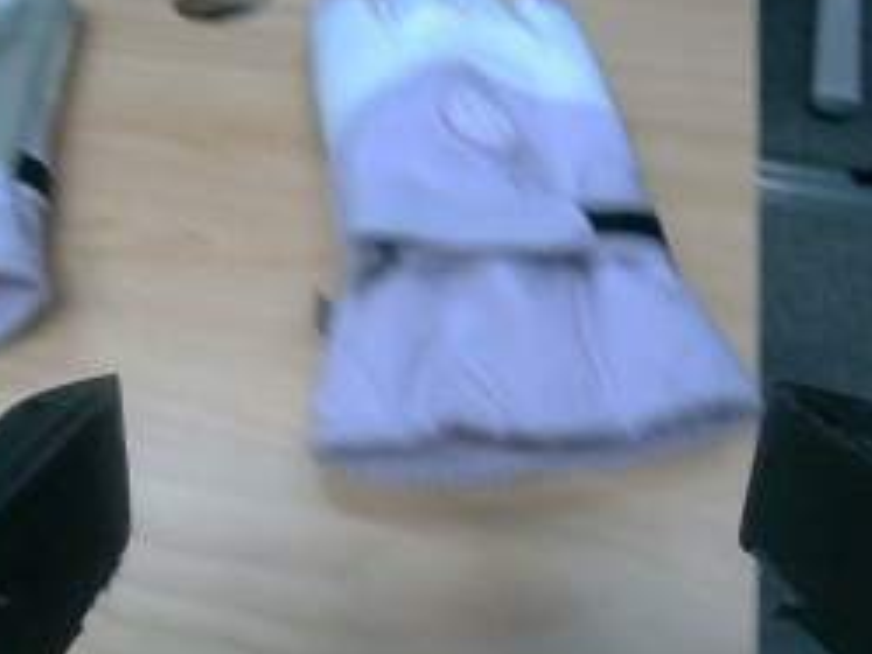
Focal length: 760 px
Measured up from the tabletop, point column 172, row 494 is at zero inches.
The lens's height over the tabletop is seven inches.
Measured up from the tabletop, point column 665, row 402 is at one inch.
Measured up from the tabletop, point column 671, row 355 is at one inch.
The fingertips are four inches off the tabletop.
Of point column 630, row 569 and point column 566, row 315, point column 630, row 569 is lower.
